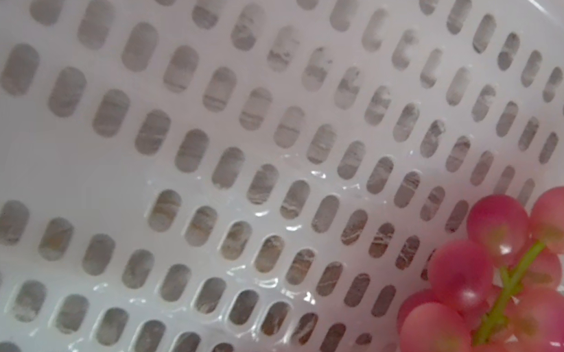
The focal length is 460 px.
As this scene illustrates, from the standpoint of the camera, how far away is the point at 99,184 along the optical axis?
12.3cm

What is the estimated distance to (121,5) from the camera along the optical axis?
11.5 centimetres

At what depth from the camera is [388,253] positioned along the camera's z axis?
134 millimetres

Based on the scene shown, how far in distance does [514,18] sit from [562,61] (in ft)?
0.071

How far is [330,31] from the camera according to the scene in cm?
12.0

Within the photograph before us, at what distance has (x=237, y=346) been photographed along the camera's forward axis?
0.134 meters

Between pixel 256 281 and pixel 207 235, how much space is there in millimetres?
18

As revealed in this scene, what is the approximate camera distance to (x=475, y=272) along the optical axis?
114mm

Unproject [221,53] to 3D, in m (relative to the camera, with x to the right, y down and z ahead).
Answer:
(-0.013, -0.028, 0.119)

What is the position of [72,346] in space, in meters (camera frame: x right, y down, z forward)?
(-0.051, 0.041, 0.130)

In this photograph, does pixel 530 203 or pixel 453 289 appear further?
pixel 530 203

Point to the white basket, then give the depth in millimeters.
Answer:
[81, 76], 118 millimeters

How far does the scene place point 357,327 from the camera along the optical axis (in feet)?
0.450

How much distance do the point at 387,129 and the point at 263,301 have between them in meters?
0.057

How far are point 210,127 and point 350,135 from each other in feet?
0.119

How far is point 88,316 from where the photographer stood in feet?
0.422
